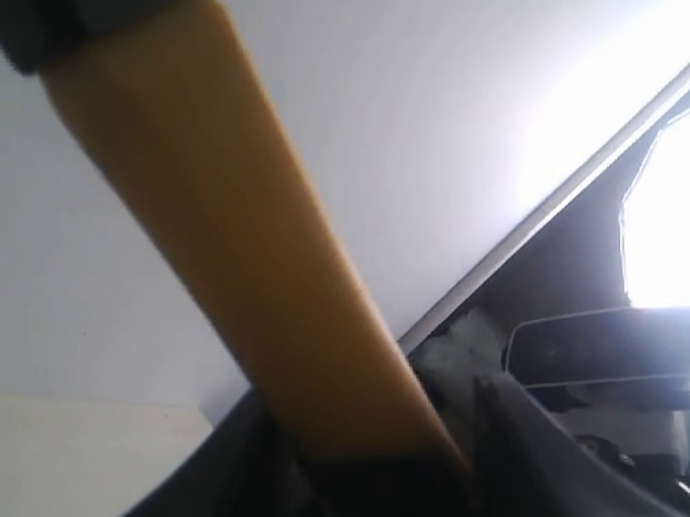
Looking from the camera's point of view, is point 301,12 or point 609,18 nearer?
point 301,12

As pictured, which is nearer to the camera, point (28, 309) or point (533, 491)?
point (533, 491)

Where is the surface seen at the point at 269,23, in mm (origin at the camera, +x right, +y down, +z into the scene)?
(-53, -164, 473)

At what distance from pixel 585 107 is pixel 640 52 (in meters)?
0.101

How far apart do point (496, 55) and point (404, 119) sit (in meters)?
0.121

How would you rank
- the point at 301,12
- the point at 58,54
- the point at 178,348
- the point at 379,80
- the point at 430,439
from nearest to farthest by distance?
the point at 58,54
the point at 430,439
the point at 301,12
the point at 379,80
the point at 178,348

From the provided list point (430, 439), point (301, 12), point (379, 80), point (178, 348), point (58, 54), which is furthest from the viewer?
point (178, 348)

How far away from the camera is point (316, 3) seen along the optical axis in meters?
0.487

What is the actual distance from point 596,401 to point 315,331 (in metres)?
0.161

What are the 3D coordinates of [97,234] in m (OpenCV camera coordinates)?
(-0.190, -0.019, 0.530)

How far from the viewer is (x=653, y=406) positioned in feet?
0.696

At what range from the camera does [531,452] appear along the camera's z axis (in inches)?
3.46

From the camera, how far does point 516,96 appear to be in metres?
0.781

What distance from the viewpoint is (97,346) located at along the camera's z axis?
0.646m

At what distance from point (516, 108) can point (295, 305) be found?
0.771m

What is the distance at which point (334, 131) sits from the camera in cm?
61.7

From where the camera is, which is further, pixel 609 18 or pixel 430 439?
pixel 609 18

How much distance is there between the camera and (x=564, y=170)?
1.046m

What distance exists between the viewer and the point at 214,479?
83 mm

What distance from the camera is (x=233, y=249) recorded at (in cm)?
8.1

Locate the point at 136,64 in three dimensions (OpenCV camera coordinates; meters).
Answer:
(-0.022, -0.020, 0.071)

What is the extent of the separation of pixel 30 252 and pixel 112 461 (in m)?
0.245

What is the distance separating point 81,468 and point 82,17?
1.986 ft
